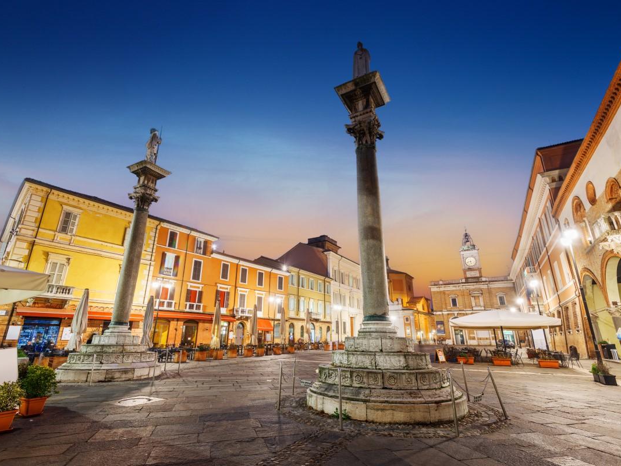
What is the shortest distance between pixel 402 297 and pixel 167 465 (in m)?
60.1

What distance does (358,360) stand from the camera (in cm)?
580

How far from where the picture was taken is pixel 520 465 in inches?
131

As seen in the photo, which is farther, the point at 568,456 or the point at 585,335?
the point at 585,335

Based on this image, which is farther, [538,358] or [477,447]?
[538,358]

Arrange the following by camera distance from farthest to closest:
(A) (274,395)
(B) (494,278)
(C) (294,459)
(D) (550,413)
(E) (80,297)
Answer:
(B) (494,278) > (E) (80,297) > (A) (274,395) > (D) (550,413) > (C) (294,459)

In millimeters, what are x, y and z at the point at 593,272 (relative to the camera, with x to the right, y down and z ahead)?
(14506, 2018, 16355)

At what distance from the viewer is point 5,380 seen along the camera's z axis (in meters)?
5.02

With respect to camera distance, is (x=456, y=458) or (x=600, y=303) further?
(x=600, y=303)

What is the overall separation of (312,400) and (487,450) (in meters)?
2.91

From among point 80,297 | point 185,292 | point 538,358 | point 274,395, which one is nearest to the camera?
point 274,395

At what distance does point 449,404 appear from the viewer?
502 centimetres

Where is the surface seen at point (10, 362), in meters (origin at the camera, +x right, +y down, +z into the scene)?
(-5.05, 2.17, 5.18)

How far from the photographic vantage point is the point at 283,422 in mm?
4935

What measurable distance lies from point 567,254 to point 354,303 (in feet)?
100

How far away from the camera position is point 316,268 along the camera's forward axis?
139ft

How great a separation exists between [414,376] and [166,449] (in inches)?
150

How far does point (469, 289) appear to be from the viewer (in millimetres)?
51943

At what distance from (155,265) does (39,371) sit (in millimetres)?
21053

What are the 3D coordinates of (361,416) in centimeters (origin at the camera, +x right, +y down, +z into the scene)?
(80, 292, 500)

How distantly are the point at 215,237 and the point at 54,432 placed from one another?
25.7m

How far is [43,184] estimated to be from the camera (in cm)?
1953

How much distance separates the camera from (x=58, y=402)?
6.36m
